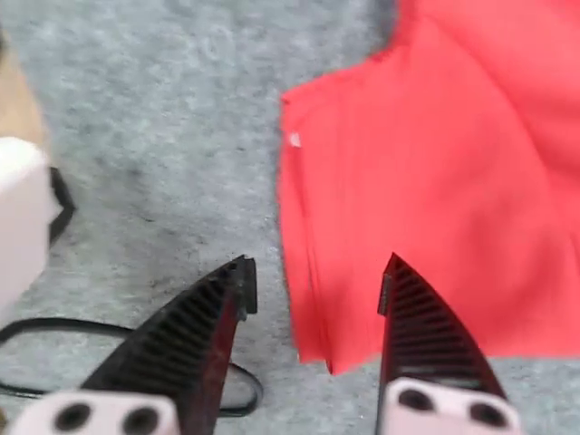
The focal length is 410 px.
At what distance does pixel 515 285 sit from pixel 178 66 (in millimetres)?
136

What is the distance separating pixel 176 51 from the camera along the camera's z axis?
122mm

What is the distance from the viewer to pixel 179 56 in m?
0.122

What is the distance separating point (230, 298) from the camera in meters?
0.113

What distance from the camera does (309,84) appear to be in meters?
0.125

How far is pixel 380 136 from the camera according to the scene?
13.0cm

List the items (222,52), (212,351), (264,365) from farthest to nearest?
(264,365)
(222,52)
(212,351)

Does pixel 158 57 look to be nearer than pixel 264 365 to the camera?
Yes

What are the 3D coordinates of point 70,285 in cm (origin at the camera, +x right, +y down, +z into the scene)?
(-8.2, 2.8, 15.8)

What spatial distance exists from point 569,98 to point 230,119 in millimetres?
101

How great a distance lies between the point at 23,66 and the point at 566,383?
0.245m

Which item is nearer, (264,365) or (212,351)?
(212,351)

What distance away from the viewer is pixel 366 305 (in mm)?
159

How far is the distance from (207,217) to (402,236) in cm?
7.0

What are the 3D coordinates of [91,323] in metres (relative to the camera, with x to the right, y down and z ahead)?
(-0.078, 0.045, 0.167)

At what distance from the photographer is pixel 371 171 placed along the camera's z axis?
136mm

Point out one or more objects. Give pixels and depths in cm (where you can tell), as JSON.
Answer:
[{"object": "red shirt", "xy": [434, 181], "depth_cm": 13.7}, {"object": "black cable", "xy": [96, 326]}]

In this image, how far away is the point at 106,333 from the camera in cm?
17.0
